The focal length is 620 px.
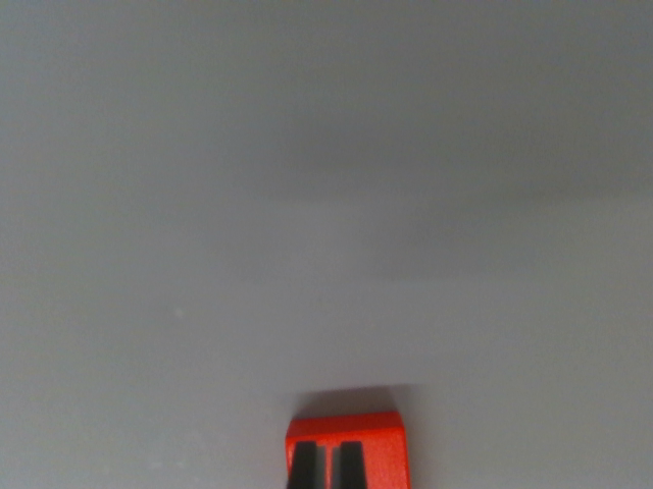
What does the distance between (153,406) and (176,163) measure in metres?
0.10

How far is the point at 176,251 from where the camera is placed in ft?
0.80

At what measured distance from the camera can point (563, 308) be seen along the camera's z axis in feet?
0.80

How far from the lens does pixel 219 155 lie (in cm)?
24.1

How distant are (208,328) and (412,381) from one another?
83 mm

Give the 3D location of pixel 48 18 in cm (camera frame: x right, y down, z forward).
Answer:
(-10.7, -8.9, 23.9)

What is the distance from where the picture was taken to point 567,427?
245mm

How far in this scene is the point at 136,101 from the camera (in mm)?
240

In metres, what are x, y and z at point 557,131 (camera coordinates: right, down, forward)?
(0.087, -0.046, 0.240)

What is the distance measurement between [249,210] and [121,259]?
0.174ft

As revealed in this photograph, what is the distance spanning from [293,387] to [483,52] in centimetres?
14.9

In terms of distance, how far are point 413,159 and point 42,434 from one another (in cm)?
18.1

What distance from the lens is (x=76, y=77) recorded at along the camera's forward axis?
0.788 ft

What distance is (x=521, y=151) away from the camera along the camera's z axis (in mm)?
241

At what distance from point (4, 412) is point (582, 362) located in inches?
8.90

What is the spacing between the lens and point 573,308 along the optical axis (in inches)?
9.58

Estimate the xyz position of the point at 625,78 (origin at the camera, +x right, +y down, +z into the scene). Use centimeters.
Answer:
(11.2, -6.6, 24.0)

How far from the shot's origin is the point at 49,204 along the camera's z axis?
0.24 meters
